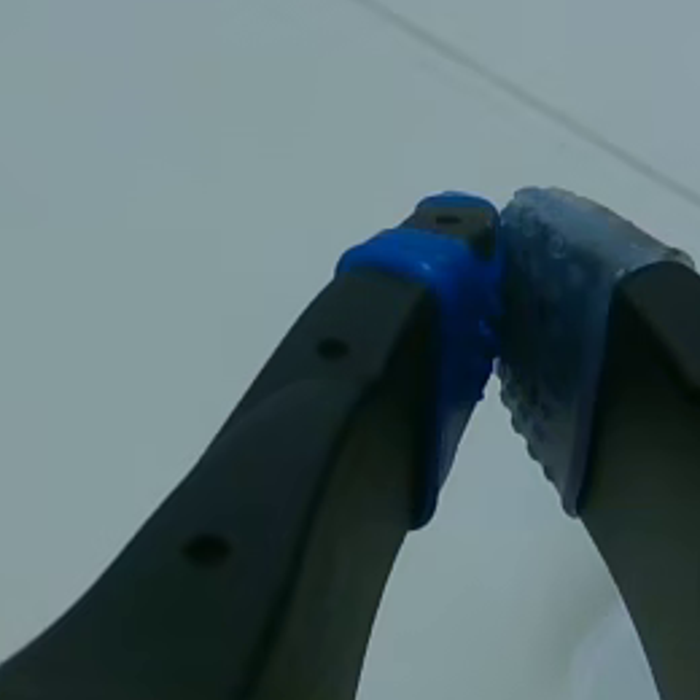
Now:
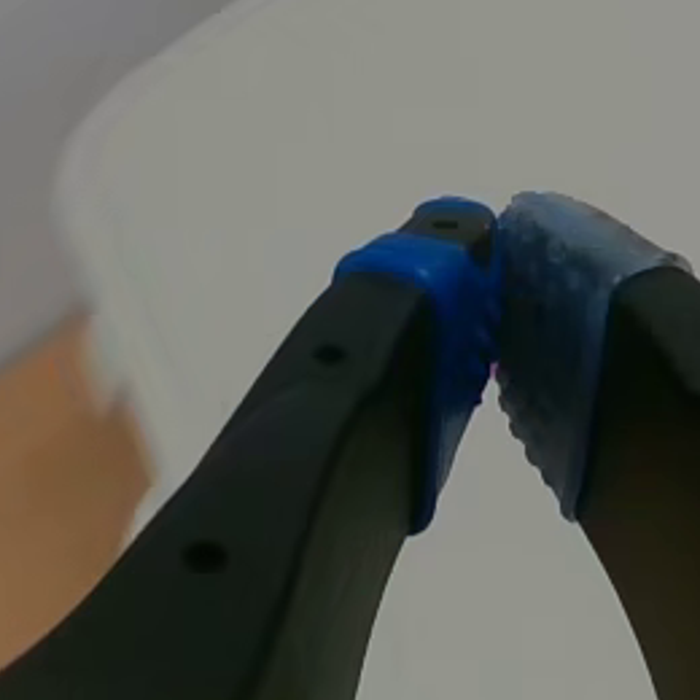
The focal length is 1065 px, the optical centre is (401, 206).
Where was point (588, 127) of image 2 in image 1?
[51, 137]
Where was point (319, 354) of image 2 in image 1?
on the gripper
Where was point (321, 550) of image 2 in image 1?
on the gripper
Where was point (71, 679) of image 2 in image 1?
on the gripper
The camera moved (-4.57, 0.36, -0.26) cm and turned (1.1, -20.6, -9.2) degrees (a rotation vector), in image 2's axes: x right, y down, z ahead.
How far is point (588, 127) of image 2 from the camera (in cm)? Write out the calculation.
Match in image 1: (51, 137)
Lens distortion: small
Without the rotation = (51, 137) rotated by (-1.1, 20.6, 9.2) degrees = (457, 138)
Disparity in x = 457 - 588 = -131 px
Pixels from centre = 457 - 401 = 56 px
Depth = (focal length · move right - pixels from centre · move ahead) / disparity = (1065 · (-4.57) - 56 · (-0.26)) / (-131) = (-4867.05 - (-14.56)) / (-131) = -4852.49 / (-131) = 37.0 cm
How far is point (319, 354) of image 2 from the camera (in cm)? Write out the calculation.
Match in image 1: it moves with the camera, so can't triangulate
Depth by eye ≈ 8.0 cm
